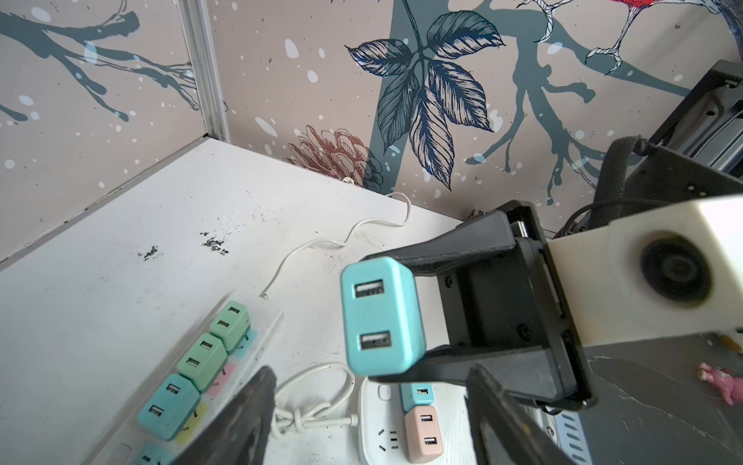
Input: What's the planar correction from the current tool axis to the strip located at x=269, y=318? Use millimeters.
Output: left: 133 mm, down: 176 mm
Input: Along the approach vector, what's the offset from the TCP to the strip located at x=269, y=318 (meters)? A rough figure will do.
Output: 0.21 m
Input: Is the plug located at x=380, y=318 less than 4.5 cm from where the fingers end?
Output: yes
